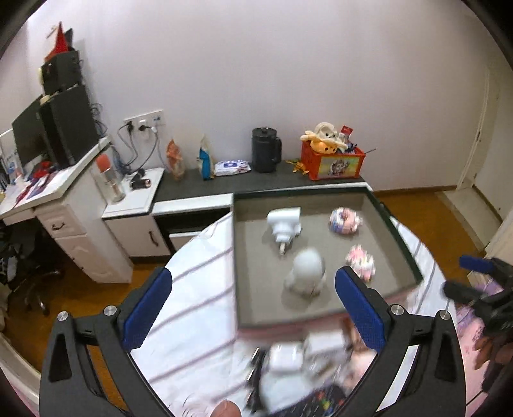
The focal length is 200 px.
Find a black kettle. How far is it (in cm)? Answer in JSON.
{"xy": [266, 149], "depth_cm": 97.0}
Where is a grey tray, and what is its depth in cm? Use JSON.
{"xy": [321, 199], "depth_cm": 37.6}
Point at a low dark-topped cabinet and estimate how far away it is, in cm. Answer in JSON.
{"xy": [244, 180], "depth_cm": 102.6}
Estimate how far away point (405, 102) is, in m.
0.951
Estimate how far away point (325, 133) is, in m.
0.877
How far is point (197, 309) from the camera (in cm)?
25.0
